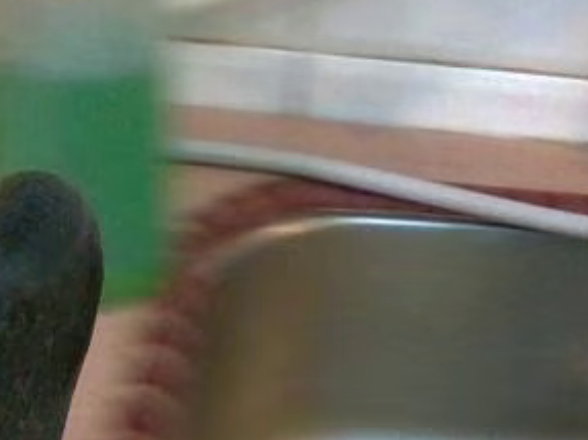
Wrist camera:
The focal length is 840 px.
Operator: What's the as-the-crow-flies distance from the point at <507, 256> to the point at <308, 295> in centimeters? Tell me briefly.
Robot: I'd say 9.2 centimeters.
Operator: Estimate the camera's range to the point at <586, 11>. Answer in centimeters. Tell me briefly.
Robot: It's roughly 41.0 centimeters from the lens.
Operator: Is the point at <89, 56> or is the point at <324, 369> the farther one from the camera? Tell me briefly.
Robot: Farther: the point at <324, 369>
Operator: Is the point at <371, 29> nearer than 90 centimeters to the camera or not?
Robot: Yep
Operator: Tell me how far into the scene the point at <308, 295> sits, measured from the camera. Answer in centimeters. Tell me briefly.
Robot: Depth: 36.6 centimeters.
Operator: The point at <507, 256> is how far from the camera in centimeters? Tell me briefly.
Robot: The point at <507, 256> sits about 37.4 centimeters away.
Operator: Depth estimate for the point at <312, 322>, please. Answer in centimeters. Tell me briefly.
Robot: The depth is 37.2 centimeters.
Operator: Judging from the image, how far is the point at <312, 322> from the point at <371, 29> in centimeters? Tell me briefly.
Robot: Around 15.3 centimeters, point to point.
